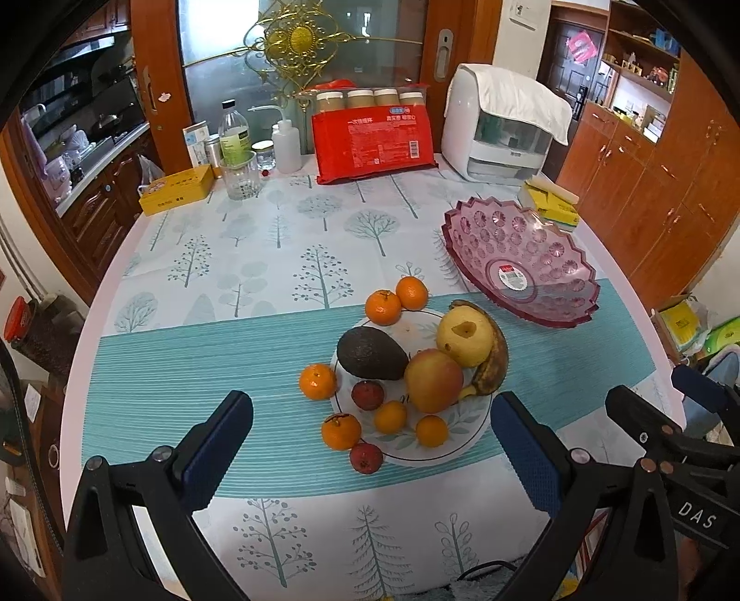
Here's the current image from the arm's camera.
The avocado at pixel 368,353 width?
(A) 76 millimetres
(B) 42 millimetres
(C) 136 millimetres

(A) 76 millimetres

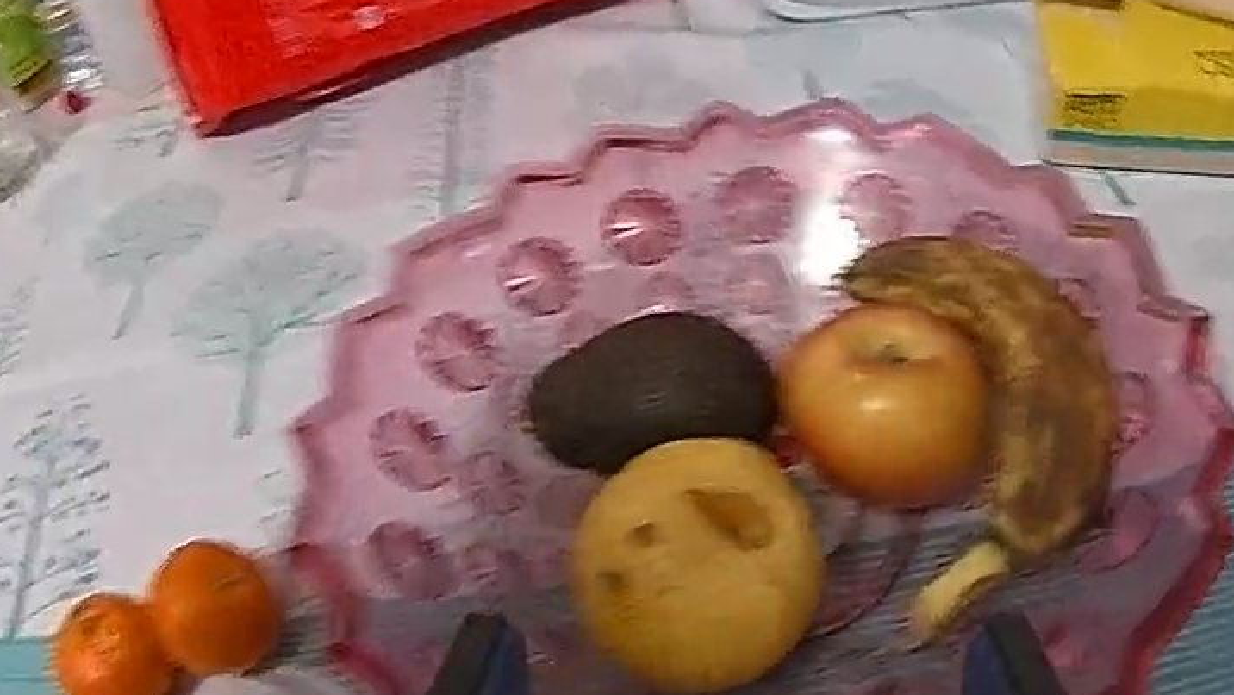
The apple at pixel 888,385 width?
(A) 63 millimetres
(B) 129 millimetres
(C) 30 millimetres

(A) 63 millimetres

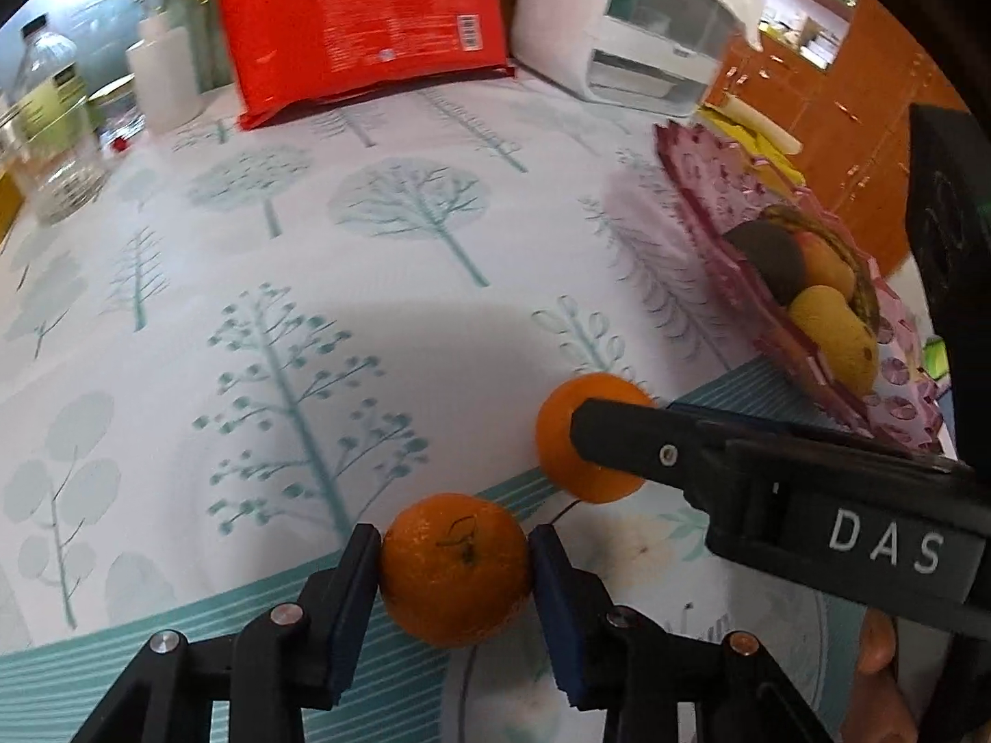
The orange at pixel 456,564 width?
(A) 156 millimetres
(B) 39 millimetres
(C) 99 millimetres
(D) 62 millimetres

(B) 39 millimetres

